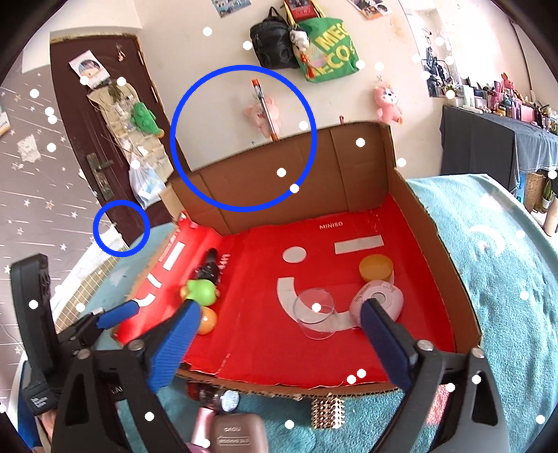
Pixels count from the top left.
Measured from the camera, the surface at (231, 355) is 19.5 centimetres away.
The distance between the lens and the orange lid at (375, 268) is 20.7 centimetres.
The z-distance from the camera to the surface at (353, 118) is 107.4 centimetres.
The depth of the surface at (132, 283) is 38.7 centimetres.
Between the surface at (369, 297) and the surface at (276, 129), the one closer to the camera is the surface at (369, 297).
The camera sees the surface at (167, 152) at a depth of 119.4 centimetres.
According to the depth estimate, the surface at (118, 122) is 76.3 centimetres from the camera.
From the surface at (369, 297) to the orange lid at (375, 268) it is 4.4 centimetres.
